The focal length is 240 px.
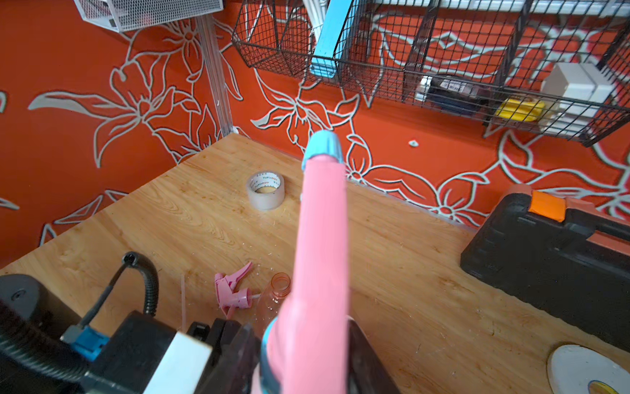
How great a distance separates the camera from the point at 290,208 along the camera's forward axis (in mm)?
598

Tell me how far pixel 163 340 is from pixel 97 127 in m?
0.663

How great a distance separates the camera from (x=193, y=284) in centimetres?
44.7

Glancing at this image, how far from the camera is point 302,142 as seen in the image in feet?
2.422

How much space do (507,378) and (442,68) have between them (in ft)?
1.554

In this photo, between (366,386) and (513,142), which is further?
(513,142)

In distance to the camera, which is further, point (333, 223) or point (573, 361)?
point (573, 361)

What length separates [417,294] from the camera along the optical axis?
455 millimetres

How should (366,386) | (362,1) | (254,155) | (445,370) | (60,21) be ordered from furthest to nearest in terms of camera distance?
(254,155) → (60,21) → (362,1) → (445,370) → (366,386)

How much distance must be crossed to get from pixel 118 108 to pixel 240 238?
1.446 ft

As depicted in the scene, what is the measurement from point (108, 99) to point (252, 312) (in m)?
0.579

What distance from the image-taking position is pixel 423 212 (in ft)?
1.983

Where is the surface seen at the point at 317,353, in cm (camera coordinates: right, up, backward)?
(0.0, -4.1, -6.9)

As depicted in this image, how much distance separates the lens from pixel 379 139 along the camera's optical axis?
60.6 cm

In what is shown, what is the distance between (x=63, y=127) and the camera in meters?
0.500

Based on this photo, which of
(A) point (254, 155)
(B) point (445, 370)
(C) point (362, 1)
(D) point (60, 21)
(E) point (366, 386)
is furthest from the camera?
(A) point (254, 155)

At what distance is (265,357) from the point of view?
0.263 ft

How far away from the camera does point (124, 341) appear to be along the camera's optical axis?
112 millimetres

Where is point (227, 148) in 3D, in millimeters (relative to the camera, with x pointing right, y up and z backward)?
(-289, 148, -783)

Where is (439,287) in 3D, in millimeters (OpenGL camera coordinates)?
(229, -155, -467)

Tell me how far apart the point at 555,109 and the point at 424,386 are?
1.227 feet

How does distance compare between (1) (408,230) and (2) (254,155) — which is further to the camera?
(2) (254,155)

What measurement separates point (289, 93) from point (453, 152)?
1.415ft
